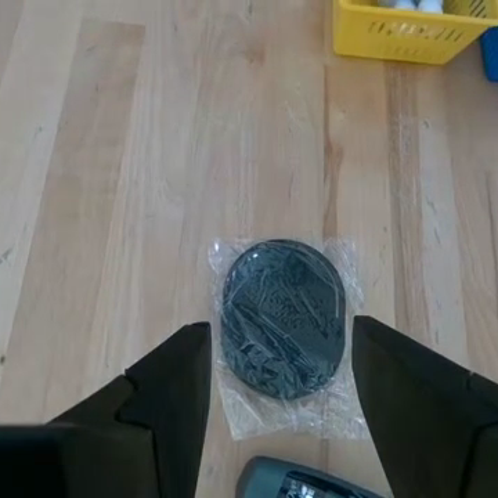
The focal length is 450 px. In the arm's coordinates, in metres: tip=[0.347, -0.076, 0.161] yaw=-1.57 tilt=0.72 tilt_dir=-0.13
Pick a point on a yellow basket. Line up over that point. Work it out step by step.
Yellow basket: at (376, 32)
Spot straight below the gripper: (224, 386)
Error right in the picture ≈ 0.101 m
Error up in the picture ≈ 0.233 m
Picture right, in the arm's axes = (cos(yaw), sin(yaw)) = (cos(-1.57), sin(-1.57)) = (0.001, -1.000)
Picture up, in the arm's axes = (-sin(yaw), cos(yaw)) = (1.000, 0.001)
Move = error right × picture right + error up × picture up = 0.101 × (0.001, -1.000) + 0.233 × (1.000, 0.001) = (0.233, -0.101) m
Goal = tip + move = (0.347, -0.076) + (0.233, -0.101) = (0.580, -0.177) m
Length of the move = √(0.233² + (-0.101)²) = 0.254 m
Lined up before the move (within 0.02 m)? 0.254 ≥ 0.02, so no
